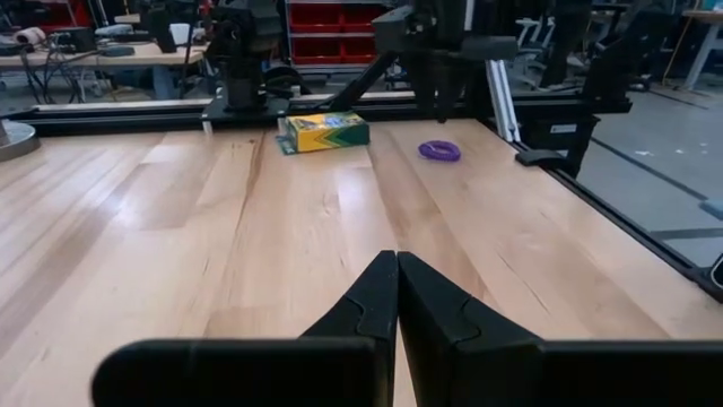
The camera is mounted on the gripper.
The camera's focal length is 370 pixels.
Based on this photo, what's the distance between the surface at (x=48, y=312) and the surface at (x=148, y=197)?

154 mm.

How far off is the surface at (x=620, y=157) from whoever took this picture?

2490 mm.

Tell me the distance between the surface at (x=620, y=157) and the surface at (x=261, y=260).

2901 mm.

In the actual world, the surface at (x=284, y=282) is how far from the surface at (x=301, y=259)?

27 mm.

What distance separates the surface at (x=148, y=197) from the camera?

366 mm.

